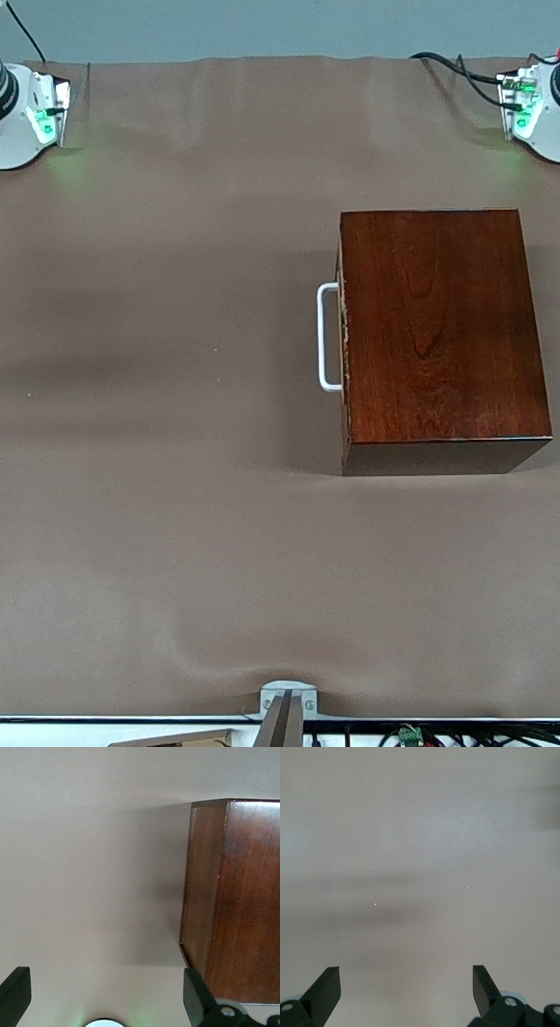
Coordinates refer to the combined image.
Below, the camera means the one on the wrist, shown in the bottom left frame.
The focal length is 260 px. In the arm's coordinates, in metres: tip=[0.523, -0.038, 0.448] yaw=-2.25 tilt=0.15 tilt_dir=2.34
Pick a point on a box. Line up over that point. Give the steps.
Box: at (269, 900)
Going straight down, the gripper lands at: (122, 864)
Error right in the picture ≈ 0.234 m
Error up in the picture ≈ -0.027 m
Picture right, in the arm's axes = (cos(yaw), sin(yaw)) = (cos(-2.25), sin(-2.25)) = (-0.628, -0.778)
Picture up, in the arm's axes = (-sin(yaw), cos(yaw)) = (0.778, -0.628)
Move = error right × picture right + error up × picture up = 0.234 × (-0.628, -0.778) + (-0.027) × (0.778, -0.628) = (-0.168, -0.165) m
Goal = tip + move = (0.523, -0.038) + (-0.168, -0.165) = (0.355, -0.203) m
Length of the move = √((-0.168)² + (-0.165)²) = 0.235 m
Already lined up (within 0.02 m)? 0.235 ≥ 0.02, so no
